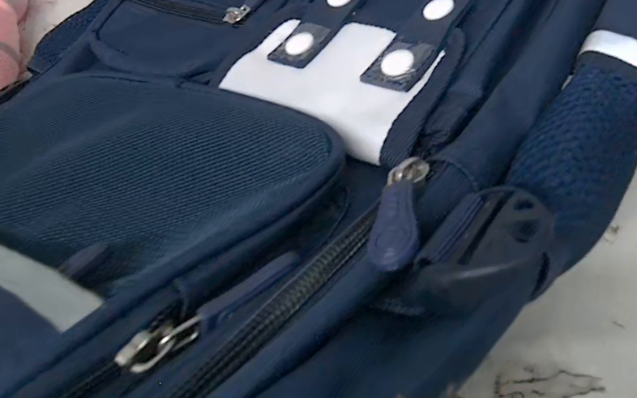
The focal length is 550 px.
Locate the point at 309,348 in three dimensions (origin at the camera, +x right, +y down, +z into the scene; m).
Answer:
(-0.001, 0.035, 0.150)

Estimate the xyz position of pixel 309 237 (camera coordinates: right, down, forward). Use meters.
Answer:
(-0.001, 0.010, 0.170)

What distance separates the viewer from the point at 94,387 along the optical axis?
6.81 inches

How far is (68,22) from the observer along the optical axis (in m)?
0.37

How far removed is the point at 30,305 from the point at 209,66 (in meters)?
0.13

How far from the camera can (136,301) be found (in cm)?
17.3

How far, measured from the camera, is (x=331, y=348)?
150mm

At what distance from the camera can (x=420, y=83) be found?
19.4 cm

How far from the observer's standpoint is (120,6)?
1.123 ft

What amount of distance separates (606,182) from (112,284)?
6.18 inches

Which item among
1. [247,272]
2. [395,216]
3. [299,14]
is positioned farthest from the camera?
[299,14]

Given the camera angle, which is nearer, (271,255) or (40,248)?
(271,255)

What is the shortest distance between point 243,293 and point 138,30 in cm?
20.9

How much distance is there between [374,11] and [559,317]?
14.3 centimetres

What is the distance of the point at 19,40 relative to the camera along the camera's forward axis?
49.4cm

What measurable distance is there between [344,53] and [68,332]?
0.425 feet

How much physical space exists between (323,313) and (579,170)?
3.56 inches

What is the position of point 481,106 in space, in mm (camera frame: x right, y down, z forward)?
(59, -31, 186)

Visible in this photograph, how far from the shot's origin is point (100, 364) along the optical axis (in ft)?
0.57

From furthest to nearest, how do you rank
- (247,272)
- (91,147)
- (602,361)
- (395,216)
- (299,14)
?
(299,14) > (91,147) > (602,361) > (247,272) > (395,216)

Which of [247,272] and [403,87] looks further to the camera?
[403,87]

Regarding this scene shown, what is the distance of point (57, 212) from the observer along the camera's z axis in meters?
0.22

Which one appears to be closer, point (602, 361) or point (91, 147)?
point (602, 361)
